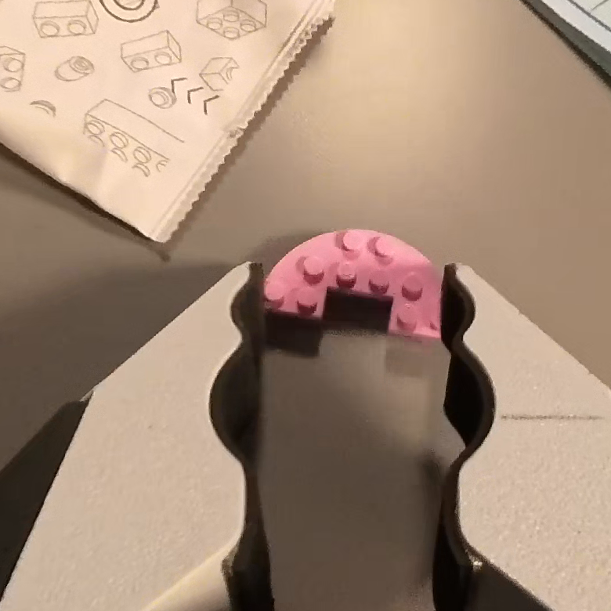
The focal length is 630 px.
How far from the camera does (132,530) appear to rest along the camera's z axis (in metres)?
0.075

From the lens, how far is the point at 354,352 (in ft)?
0.512

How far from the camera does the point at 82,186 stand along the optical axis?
0.168 metres

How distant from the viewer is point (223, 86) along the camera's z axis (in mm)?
183

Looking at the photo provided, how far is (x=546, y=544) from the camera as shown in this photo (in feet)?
0.227

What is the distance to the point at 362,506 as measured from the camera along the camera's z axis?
143 millimetres

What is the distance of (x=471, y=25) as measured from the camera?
192mm

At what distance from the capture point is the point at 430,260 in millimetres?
153

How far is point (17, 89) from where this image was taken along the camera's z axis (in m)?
0.172
